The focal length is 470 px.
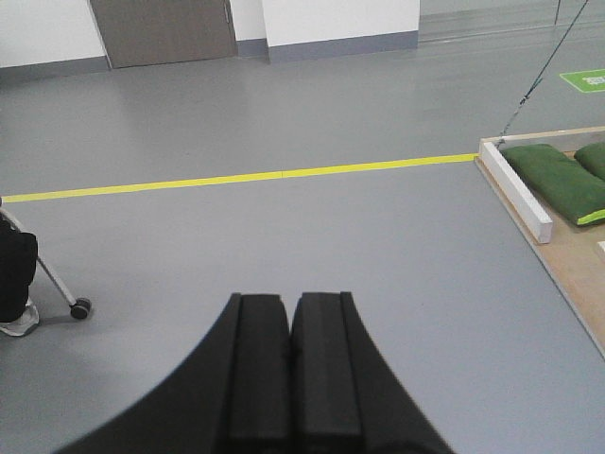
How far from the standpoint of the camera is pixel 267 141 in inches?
85.68

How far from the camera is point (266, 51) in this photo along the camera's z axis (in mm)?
3273

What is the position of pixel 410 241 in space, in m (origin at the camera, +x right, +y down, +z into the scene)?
(0.377, 0.110, 1.482)

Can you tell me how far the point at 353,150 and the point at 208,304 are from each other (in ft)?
3.201

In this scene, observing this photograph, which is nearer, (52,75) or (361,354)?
(361,354)

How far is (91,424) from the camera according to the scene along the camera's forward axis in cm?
109.6

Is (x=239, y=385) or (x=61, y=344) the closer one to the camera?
(x=239, y=385)

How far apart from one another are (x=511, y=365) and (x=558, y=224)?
0.561m

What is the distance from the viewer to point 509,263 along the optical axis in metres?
1.356

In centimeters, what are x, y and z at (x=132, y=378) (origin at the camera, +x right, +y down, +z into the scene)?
(-39.5, 43.0, 118.3)

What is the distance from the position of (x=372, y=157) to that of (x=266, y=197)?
49.1 centimetres

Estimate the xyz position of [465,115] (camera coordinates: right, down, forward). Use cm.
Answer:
(79.2, -41.3, 214.6)

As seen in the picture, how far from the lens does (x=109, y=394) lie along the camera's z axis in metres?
1.154

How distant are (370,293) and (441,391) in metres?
0.333

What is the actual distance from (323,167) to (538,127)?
0.932 meters

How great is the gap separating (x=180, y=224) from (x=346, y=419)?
5.483 feet

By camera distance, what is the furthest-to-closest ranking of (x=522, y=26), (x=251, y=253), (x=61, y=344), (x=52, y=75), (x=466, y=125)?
(x=52, y=75) → (x=522, y=26) → (x=466, y=125) → (x=251, y=253) → (x=61, y=344)

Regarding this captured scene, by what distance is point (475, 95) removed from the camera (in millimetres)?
2319

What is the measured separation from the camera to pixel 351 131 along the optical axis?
2.152 m

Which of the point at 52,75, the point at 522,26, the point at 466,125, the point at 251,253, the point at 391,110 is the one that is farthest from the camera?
the point at 52,75

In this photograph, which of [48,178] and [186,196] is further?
[48,178]

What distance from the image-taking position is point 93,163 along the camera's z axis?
2.201m

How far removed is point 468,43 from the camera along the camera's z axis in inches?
115.85
